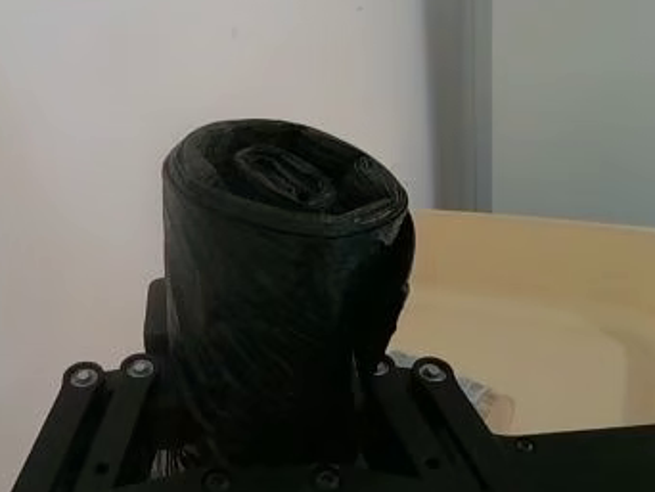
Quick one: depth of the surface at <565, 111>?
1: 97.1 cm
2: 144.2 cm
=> 1
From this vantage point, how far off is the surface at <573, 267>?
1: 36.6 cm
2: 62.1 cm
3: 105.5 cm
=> 2
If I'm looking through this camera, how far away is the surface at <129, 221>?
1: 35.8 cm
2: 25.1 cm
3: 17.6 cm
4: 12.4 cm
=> 1
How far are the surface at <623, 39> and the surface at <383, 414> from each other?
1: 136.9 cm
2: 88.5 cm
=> 2
